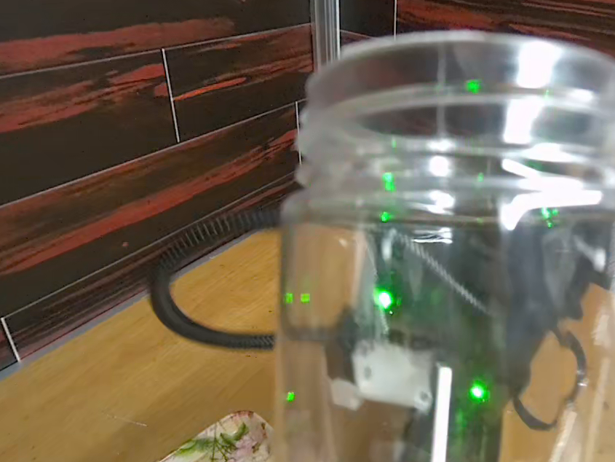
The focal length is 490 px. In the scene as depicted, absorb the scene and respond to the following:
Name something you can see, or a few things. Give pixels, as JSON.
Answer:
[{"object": "jar", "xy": [468, 311]}]

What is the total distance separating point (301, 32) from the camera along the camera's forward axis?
2.665 ft

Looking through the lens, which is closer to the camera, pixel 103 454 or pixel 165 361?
pixel 103 454

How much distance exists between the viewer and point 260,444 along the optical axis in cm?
48.6

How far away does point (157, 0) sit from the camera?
2.064ft

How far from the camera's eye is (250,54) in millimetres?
749

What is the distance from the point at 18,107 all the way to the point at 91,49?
0.087 meters

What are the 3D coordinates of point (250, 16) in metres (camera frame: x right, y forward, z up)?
(-0.068, 0.730, 0.280)

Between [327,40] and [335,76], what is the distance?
0.797 meters

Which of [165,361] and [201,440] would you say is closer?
[201,440]

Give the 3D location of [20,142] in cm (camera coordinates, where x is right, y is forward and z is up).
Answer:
(-26.0, 57.6, 8.1)

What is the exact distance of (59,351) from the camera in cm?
62.6

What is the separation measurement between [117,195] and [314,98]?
62.7cm

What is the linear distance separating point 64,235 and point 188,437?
0.855 feet

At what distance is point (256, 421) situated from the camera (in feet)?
1.666

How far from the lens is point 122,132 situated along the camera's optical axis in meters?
0.646

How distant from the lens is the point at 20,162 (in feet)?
1.909
